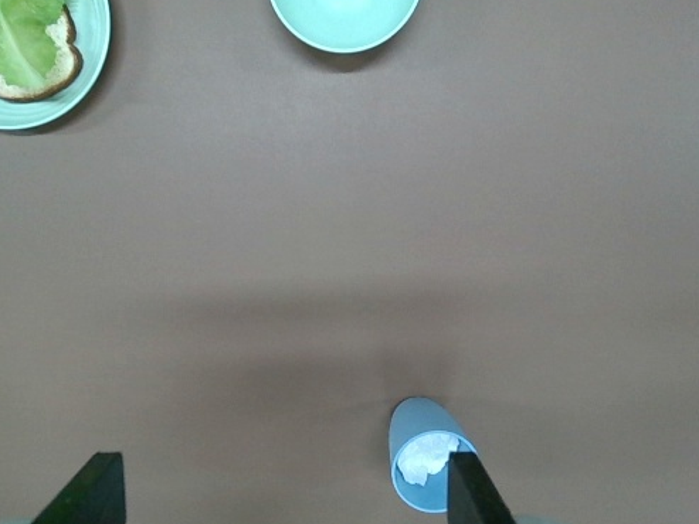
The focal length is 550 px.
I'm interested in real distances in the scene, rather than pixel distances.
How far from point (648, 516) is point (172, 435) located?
0.530 meters

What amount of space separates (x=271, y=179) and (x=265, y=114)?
6.2 cm

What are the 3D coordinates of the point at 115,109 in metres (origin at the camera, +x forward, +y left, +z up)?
(0.515, 0.225, 0.147)

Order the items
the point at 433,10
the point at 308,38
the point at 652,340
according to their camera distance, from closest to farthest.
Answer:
1. the point at 308,38
2. the point at 433,10
3. the point at 652,340

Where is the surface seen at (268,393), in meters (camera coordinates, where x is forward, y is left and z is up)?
(0.574, 0.085, -0.137)

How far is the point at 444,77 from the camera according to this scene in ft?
1.728

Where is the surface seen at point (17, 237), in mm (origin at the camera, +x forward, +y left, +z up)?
(530, 332, 25)

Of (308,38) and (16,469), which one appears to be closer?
(308,38)

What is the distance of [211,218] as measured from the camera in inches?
21.17

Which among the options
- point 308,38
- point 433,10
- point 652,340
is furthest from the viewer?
point 652,340

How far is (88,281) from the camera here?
54.2 cm

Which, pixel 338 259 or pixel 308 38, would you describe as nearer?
pixel 308 38

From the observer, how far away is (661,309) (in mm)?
581

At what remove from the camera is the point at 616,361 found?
0.588 m

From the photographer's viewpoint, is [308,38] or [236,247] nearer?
[308,38]

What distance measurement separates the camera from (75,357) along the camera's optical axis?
555 mm

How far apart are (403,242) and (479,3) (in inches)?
9.32

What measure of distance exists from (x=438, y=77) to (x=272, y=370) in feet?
1.101

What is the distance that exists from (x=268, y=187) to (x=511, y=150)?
24.0 cm

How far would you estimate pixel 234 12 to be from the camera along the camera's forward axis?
19.90 inches

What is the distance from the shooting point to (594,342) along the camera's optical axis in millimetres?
583

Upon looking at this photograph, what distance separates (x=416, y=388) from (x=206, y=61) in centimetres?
39.0

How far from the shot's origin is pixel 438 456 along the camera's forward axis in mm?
540
